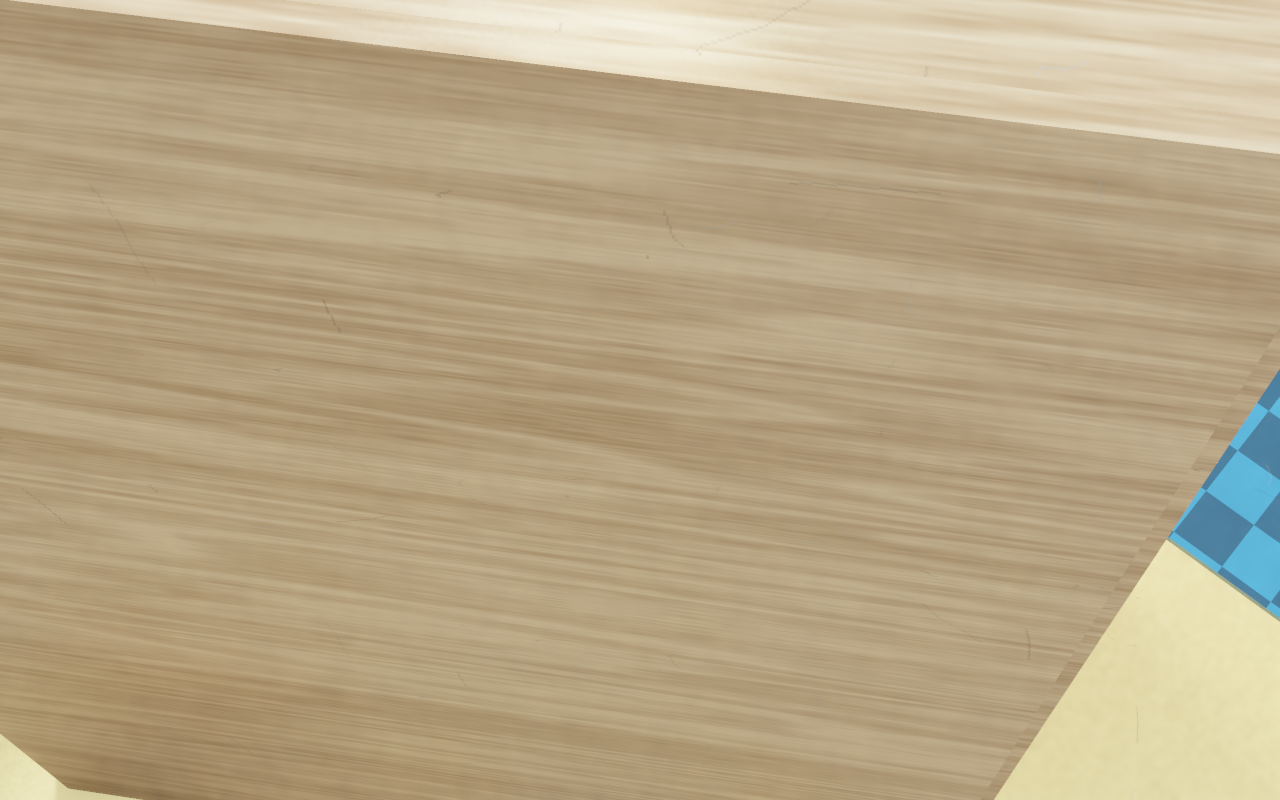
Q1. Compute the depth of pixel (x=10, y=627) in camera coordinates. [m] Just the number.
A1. 0.450

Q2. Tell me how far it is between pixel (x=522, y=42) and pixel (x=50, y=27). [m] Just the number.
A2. 0.051

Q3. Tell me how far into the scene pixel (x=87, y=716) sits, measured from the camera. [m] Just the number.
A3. 0.524

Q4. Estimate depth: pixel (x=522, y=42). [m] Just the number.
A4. 0.205

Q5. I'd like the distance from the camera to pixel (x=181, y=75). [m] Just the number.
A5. 0.217

